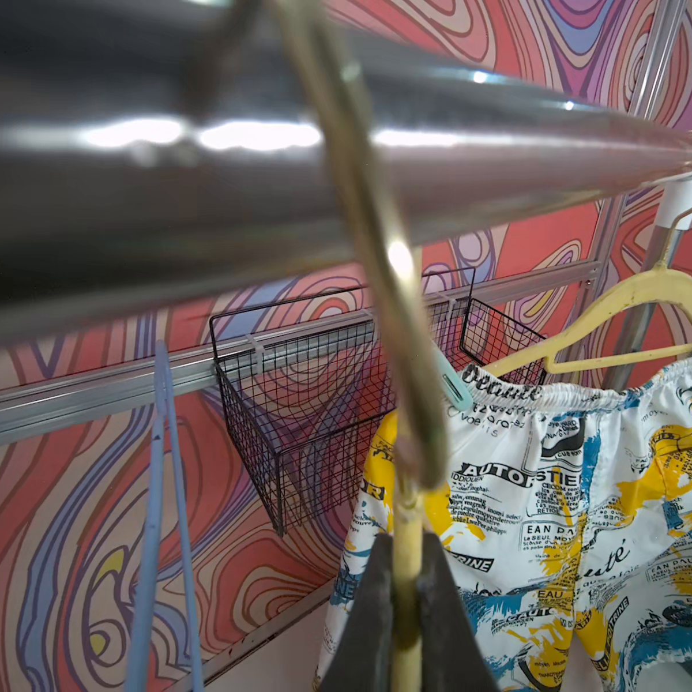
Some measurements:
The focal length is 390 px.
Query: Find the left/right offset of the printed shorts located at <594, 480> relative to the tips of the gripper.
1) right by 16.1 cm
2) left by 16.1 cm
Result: 1) right by 16.1 cm
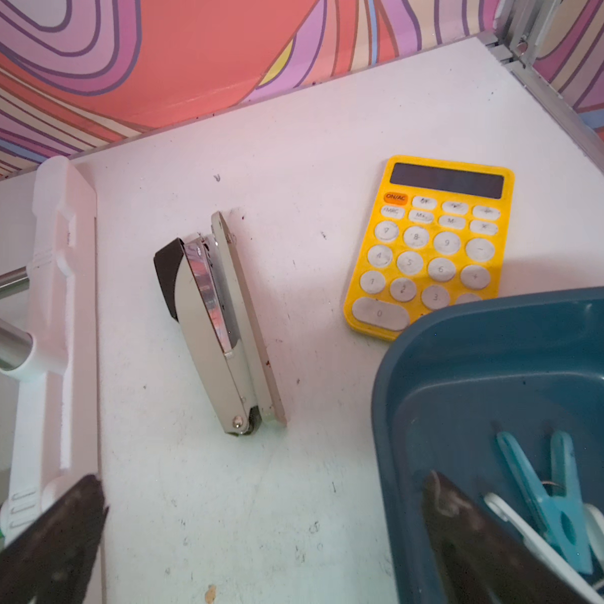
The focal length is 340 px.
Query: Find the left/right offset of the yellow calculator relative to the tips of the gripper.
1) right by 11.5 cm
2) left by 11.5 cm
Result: 1) right by 11.5 cm
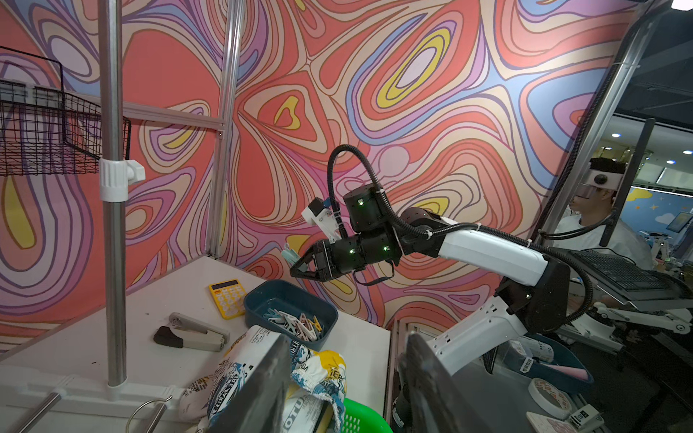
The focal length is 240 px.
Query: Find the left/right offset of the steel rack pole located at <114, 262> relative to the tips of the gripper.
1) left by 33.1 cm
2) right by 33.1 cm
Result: 1) left by 33.1 cm
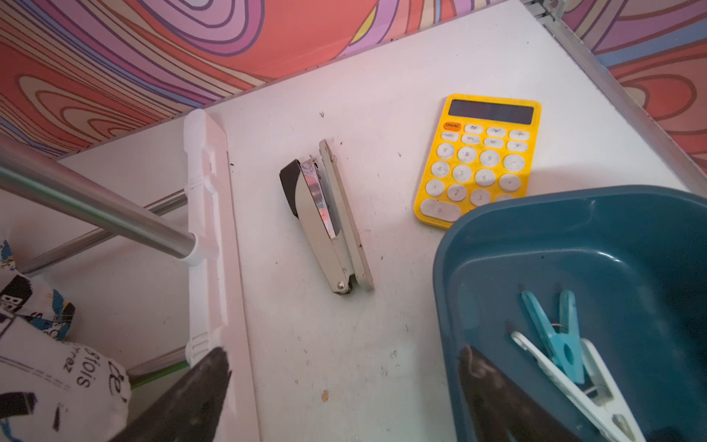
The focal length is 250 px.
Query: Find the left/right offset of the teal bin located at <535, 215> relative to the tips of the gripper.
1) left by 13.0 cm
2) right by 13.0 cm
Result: 2) right by 13.0 cm
